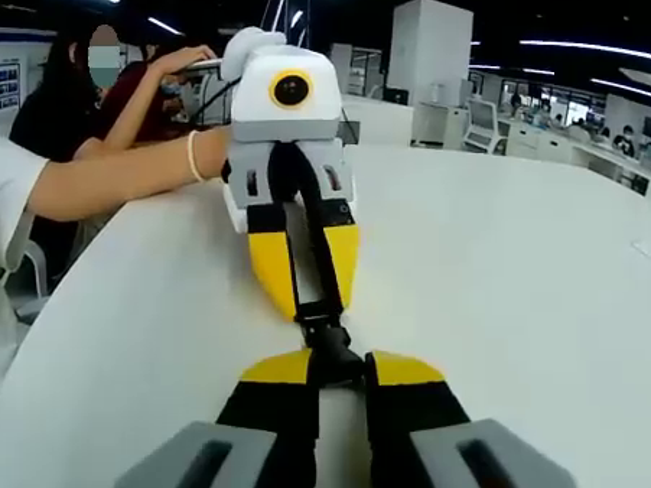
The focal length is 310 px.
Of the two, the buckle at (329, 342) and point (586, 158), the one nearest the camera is the buckle at (329, 342).
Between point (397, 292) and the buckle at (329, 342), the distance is 6 centimeters.
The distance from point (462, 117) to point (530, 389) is 393 centimeters.
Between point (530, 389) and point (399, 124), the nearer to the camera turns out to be point (530, 389).
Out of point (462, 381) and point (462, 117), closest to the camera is point (462, 381).
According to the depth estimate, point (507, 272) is 20 centimeters from the camera.
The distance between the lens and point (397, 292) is 18 centimeters.
